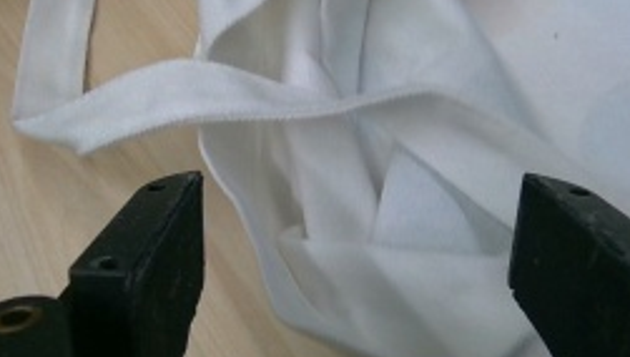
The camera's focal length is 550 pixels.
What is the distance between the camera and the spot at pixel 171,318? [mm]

77

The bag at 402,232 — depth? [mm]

153

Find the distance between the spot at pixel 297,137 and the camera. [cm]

15.8

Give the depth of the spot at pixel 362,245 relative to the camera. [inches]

5.8

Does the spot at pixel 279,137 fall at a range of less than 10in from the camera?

yes

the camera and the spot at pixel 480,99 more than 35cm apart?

no

